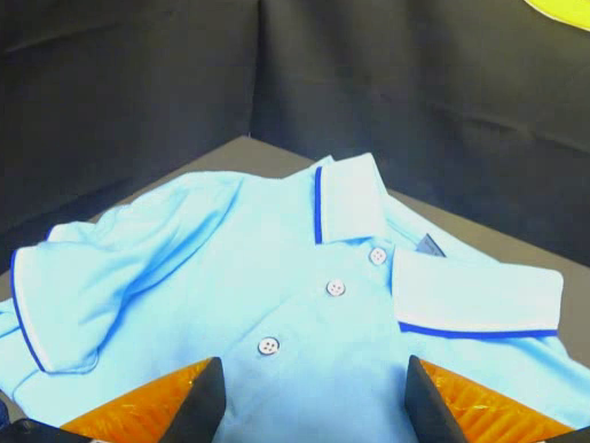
How far into the scene is pixel (187, 235), counting from the camera? A rough figure will do.
Answer:
9 inches
How much larger is the depth of pixel (514, 225) than that of pixel (103, 421)? A rough figure will do.
Answer:
25 inches
Compute the depth of pixel (84, 386) in camera coordinates. A rough figure will do.
Answer:
6 inches
distance pixel (103, 421) and pixel (514, 225)
A rough figure will do.
Answer:
33 inches
Can you tell if pixel (527, 317) is closer to the camera than pixel (540, 421)?
Answer:
no
Report the depth value at pixel (177, 333). A rough figure will do.
Answer:
7 inches
